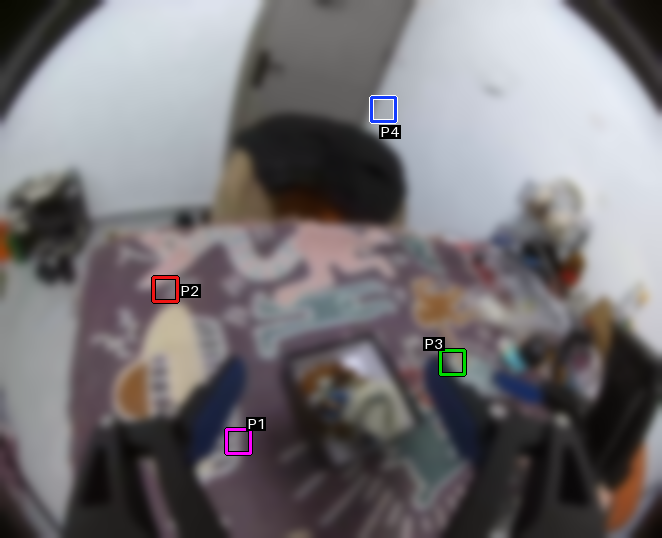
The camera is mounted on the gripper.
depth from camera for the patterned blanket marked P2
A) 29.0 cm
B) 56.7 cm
A)
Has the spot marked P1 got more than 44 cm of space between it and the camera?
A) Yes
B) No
B)
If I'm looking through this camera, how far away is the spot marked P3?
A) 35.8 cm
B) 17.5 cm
A)
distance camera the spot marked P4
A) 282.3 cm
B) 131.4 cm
B)
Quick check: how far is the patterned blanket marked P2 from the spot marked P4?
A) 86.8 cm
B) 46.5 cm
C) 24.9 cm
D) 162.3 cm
D)
